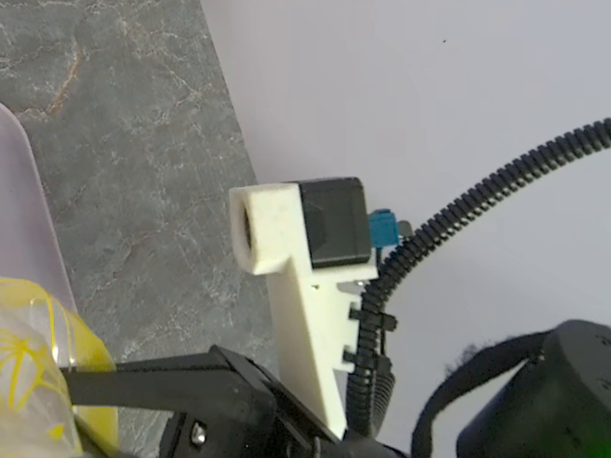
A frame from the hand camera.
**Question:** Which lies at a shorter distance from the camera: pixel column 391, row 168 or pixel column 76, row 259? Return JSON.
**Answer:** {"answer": "pixel column 76, row 259"}

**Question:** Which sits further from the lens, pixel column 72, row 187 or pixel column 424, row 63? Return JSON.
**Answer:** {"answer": "pixel column 424, row 63"}

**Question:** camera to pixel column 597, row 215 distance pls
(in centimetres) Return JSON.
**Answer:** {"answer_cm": 62.0}

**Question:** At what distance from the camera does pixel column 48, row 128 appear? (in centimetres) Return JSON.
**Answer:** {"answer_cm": 40.1}

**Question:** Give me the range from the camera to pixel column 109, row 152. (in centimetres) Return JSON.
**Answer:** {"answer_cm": 45.6}

